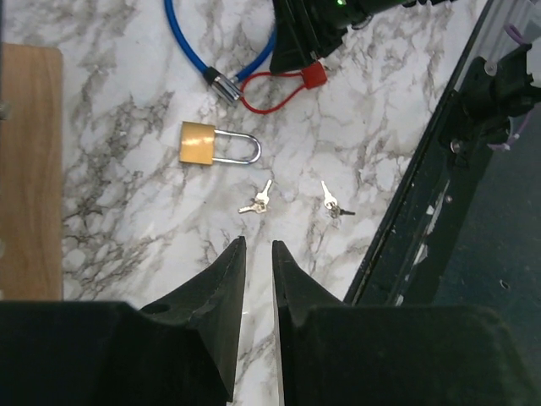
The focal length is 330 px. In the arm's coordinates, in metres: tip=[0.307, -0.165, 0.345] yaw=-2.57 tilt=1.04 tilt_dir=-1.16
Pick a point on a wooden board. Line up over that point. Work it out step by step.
Wooden board: pixel (30, 135)
Spot straight below the gripper: (207, 252)
Offset right in the image ≈ -0.220 m
Offset up in the image ≈ 0.140 m
Image right, in the arm's axes = (cos(yaw), sin(yaw)) = (cos(-2.57), sin(-2.57)) = (-0.841, -0.541)
Image up, in the arm's axes = (-sin(yaw), cos(yaw)) = (0.541, -0.841)
Move = offset right × image right + offset up × image up = -0.220 × (-0.841, -0.541) + 0.140 × (0.541, -0.841) = (0.261, 0.001) m
Goal = tip + move = (0.307, -0.165) + (0.261, 0.001) = (0.568, -0.164) m
Length of the move = √(0.261² + 0.001²) = 0.261 m
Already lined up (within 0.02 m)? 0.261 ≥ 0.02, so no
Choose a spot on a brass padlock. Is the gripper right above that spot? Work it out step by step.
Brass padlock: pixel (198, 137)
Spot straight below the gripper: (207, 252)
Offset right in the image ≈ -0.018 m
Offset up in the image ≈ 0.157 m
Image right, in the arm's axes = (cos(yaw), sin(yaw)) = (cos(-2.57), sin(-2.57)) = (-0.841, -0.541)
Image up, in the arm's axes = (-sin(yaw), cos(yaw)) = (0.541, -0.841)
Move = offset right × image right + offset up × image up = -0.018 × (-0.841, -0.541) + 0.157 × (0.541, -0.841) = (0.100, -0.122) m
Goal = tip + move = (0.307, -0.165) + (0.100, -0.122) = (0.407, -0.287) m
Length of the move = √(0.100² + (-0.122)²) = 0.158 m
Lined up (within 0.02 m)? 0.158 ≥ 0.02, so no
